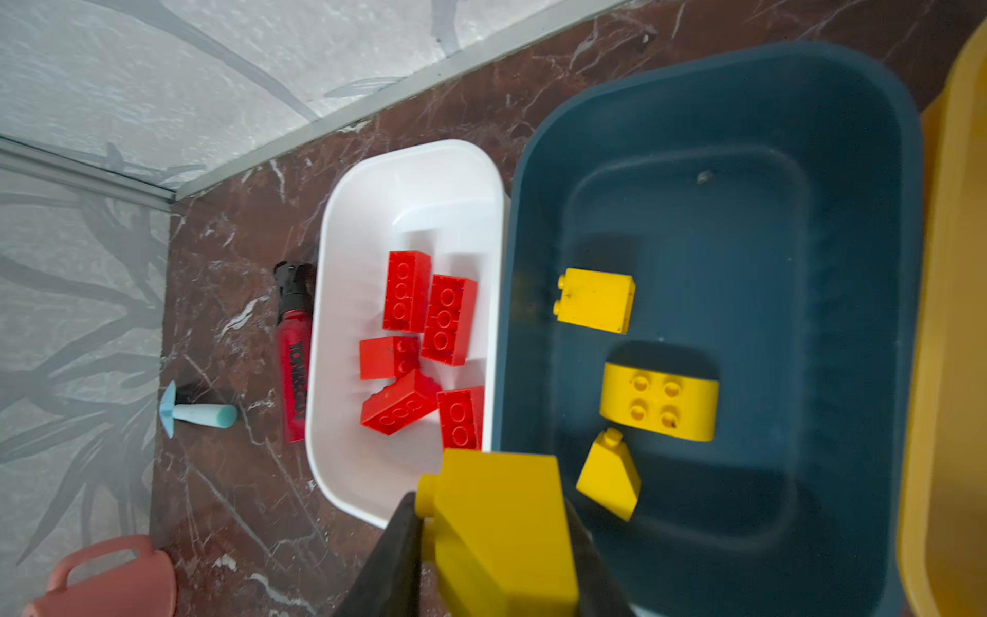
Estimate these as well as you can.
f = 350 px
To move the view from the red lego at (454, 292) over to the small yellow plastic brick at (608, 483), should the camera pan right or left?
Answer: right
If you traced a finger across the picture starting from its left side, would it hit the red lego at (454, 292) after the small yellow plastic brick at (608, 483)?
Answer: no
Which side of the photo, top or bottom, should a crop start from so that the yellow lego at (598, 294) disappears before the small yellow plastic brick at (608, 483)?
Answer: top
